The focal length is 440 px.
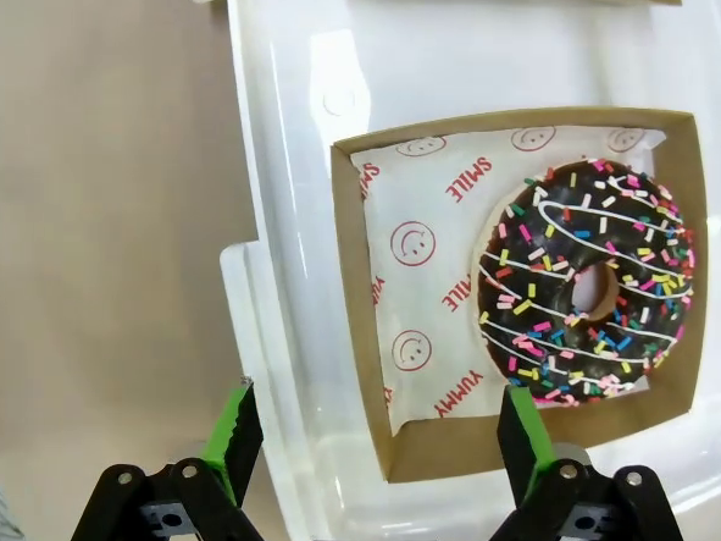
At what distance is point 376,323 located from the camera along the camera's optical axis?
0.18 metres

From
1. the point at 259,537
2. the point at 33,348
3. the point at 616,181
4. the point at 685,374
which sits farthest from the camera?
the point at 33,348

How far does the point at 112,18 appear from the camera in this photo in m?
0.17

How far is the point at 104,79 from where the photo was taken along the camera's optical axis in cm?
17.3

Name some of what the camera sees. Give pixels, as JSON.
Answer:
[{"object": "donut", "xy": [594, 280]}]

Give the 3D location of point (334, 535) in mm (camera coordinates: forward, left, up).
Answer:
(192, 13, -131)

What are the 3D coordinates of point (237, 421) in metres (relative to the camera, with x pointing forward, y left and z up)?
(0.127, 0.038, -0.047)

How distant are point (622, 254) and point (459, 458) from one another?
10.4 cm

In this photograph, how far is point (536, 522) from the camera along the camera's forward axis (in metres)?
0.08

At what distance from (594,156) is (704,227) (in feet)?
0.18

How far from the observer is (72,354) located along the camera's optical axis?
20.1 cm

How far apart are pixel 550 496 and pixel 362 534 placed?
14.6 centimetres

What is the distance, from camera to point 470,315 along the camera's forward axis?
18.0 cm

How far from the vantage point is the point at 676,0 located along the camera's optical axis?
0.398 feet

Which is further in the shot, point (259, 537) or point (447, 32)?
point (447, 32)

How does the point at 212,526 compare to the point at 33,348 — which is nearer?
the point at 212,526

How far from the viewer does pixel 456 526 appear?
0.20 metres

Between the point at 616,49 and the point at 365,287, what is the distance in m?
0.15
